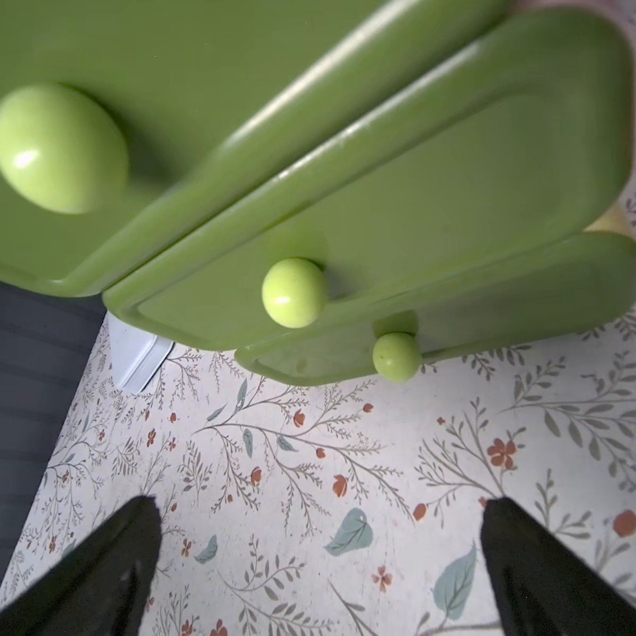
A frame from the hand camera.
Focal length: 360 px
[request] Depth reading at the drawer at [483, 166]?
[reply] 3.5 inches
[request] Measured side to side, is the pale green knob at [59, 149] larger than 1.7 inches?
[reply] nope
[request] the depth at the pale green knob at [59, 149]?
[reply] 2.7 inches
